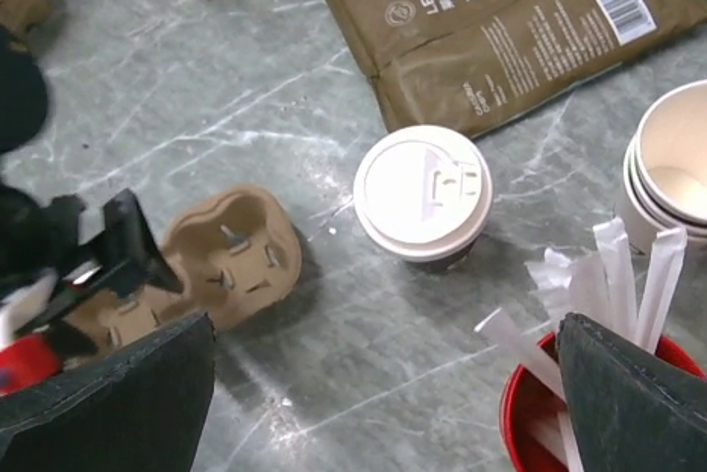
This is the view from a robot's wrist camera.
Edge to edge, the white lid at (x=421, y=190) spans 3.4 in.
